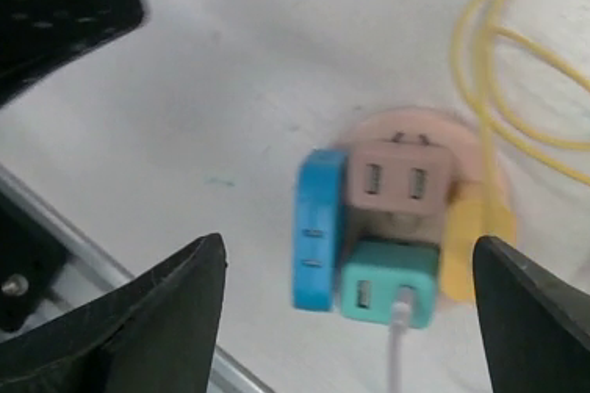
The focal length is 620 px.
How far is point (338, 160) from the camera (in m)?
0.257
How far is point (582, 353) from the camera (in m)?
0.080
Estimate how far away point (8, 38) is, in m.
0.135
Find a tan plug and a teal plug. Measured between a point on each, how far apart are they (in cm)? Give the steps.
Tan plug: at (395, 177), depth ~ 24.7 cm
Teal plug: at (388, 281), depth ~ 25.4 cm
Difference in the image plane ~ 4.3 cm
Depth difference = 25.4 - 24.7 = 0.7 cm
Total distance = sqrt(difference in the image plane**2 + depth difference**2) = sqrt(4.3**2 + 0.7**2) = 4.4 cm
